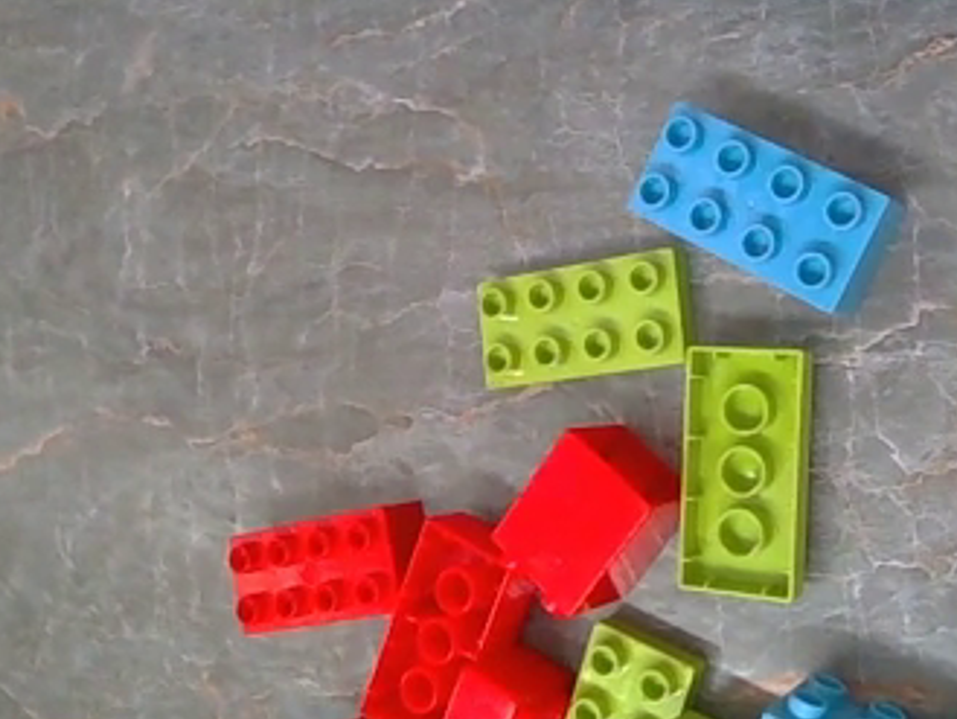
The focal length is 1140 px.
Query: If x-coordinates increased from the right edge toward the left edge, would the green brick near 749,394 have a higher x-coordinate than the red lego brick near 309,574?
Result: no
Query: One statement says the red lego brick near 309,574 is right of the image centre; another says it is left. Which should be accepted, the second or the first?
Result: the second
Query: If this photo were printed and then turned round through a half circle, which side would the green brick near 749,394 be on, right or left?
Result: left
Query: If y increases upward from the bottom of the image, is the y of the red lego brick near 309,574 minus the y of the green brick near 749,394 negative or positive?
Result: negative
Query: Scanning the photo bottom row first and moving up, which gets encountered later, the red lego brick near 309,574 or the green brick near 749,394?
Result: the green brick
